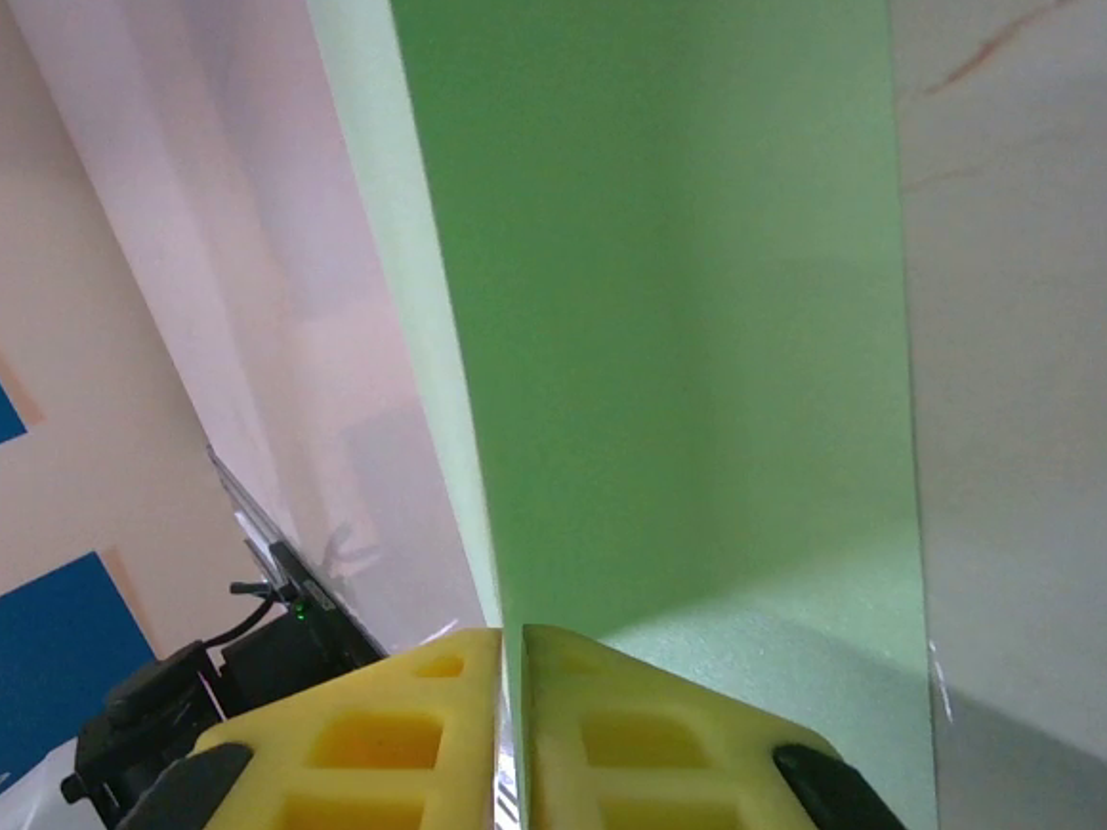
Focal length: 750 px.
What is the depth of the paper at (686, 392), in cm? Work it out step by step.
Physical size ≈ 5.0 cm
Edges: (475, 406), (907, 378)
Size in pixels = √((907 − 475)² + (406 − 378)²) = 433 px
Distance = focal length × physical size / size in pixels = 750 × 5.0 / 433 = 8.7 cm
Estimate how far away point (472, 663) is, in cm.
7.9
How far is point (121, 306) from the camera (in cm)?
63.6
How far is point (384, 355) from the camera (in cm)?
18.4
